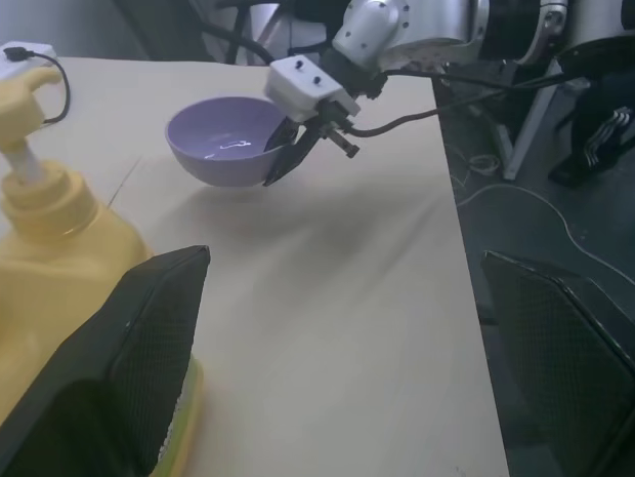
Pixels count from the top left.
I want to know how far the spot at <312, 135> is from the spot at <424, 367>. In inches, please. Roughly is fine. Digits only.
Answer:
8
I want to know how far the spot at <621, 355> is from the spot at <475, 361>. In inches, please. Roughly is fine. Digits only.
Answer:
11
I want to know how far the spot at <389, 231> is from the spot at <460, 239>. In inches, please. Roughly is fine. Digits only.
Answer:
3
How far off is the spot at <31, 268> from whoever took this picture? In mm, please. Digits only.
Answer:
142
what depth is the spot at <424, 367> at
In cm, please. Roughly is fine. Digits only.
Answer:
31
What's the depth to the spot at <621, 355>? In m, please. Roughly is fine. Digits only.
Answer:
0.06
